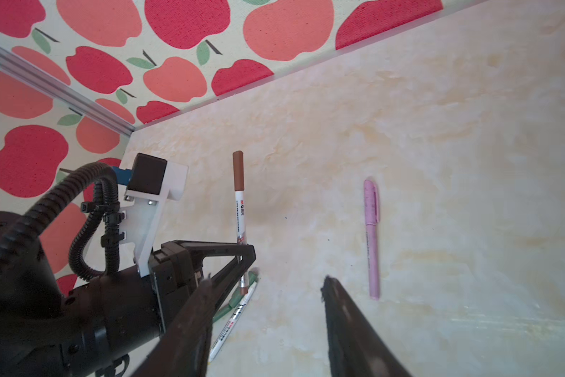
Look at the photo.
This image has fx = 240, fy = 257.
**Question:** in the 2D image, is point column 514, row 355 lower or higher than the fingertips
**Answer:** lower

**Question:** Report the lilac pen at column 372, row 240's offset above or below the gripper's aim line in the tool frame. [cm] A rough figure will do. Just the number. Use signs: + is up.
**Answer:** -14

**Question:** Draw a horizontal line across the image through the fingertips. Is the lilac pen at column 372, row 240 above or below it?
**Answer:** above

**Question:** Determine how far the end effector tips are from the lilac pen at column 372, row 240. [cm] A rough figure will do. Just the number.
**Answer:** 25

